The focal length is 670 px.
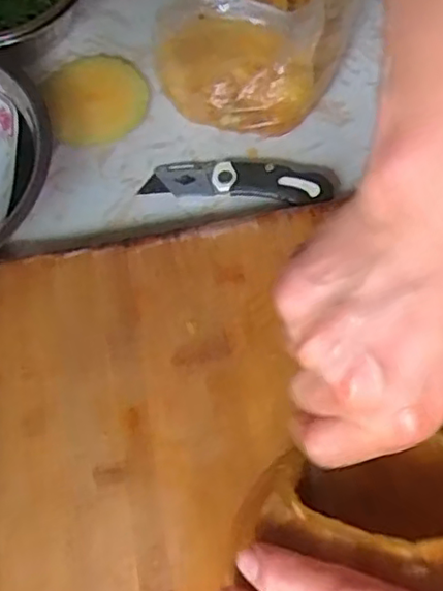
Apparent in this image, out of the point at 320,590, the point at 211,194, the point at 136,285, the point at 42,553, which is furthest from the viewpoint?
the point at 211,194

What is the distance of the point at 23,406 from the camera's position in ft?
1.387

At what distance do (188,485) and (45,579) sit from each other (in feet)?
0.303

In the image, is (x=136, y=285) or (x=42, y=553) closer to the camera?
(x=42, y=553)

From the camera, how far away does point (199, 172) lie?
1.675 feet

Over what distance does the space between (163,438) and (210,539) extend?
6.4 centimetres

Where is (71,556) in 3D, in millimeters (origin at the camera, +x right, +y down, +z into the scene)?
(-84, 146, 389)

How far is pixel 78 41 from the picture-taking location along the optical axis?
56.8cm

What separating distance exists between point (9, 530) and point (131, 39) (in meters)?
0.397

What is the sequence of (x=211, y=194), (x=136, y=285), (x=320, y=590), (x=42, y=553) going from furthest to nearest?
(x=211, y=194), (x=136, y=285), (x=42, y=553), (x=320, y=590)

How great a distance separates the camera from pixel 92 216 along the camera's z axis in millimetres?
510

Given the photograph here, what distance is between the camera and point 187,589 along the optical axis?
0.382 m

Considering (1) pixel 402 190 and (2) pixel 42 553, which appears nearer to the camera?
(1) pixel 402 190

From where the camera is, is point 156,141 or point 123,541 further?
point 156,141

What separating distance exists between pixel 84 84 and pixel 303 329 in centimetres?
37.9

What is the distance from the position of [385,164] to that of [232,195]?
0.265 m

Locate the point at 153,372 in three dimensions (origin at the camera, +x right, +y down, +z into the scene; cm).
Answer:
(-4.3, 4.9, 43.2)

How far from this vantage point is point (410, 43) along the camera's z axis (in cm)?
23.5

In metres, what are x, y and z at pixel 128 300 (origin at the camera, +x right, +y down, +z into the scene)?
(-0.062, 0.003, 0.449)

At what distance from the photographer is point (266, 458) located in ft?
1.334

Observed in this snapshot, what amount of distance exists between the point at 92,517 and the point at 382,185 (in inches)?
10.35

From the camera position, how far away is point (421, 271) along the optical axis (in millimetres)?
245

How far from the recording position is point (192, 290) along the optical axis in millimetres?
448
